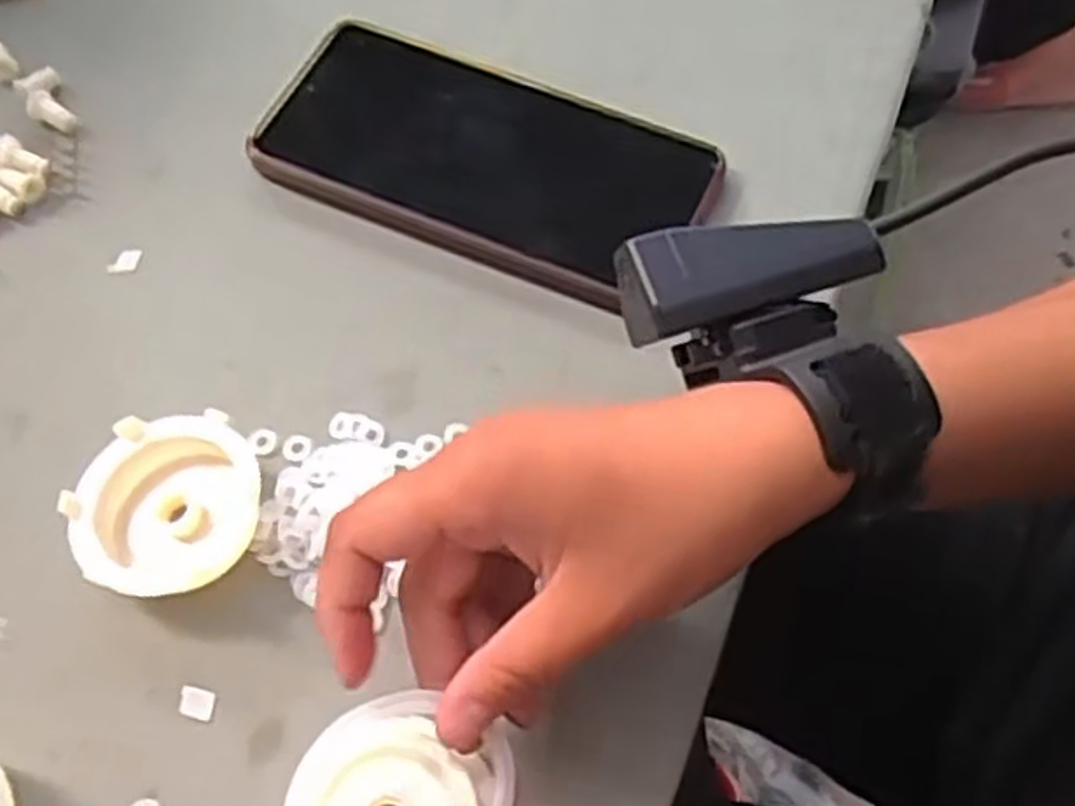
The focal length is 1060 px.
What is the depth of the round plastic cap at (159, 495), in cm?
33.1
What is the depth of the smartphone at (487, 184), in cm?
40.1
